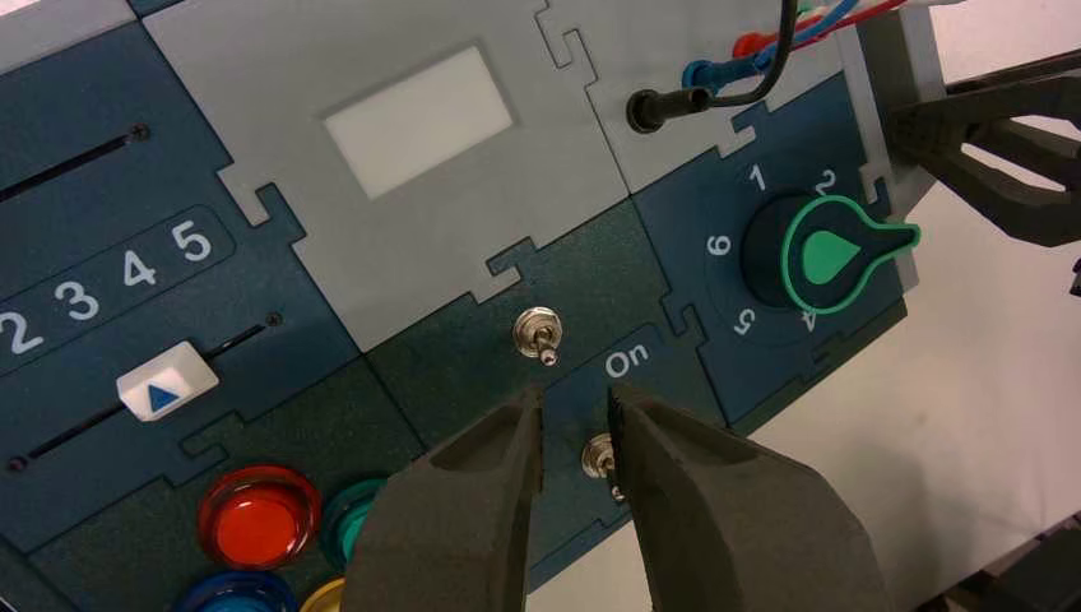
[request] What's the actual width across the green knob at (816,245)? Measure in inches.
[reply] 2.1 inches
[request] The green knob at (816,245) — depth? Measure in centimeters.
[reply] 19.8 centimeters
